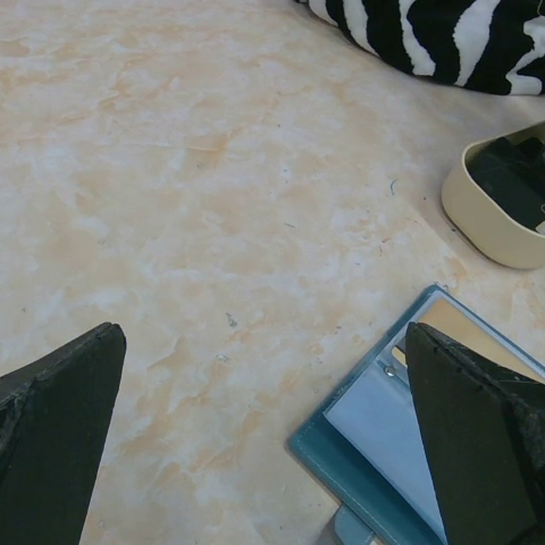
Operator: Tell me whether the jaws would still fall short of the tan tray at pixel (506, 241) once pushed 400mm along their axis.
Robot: No
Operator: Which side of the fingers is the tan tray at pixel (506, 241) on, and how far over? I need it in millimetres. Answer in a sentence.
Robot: Lining my fingers up with the tan tray at pixel (506, 241) takes a sideways move of 173mm to the right.
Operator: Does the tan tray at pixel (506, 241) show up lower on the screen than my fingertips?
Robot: No.
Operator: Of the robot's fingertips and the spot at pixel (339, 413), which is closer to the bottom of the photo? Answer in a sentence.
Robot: The spot at pixel (339, 413) is closer to the bottom edge than the robot's fingertips.
